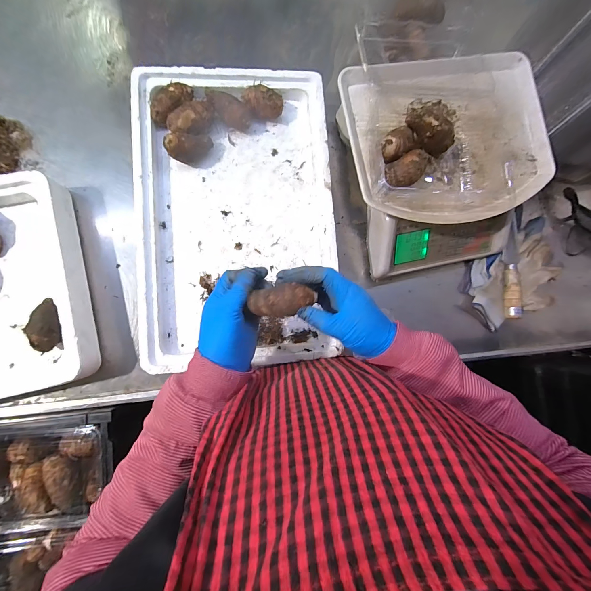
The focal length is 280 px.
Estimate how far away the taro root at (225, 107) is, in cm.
45.7
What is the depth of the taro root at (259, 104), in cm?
46.5
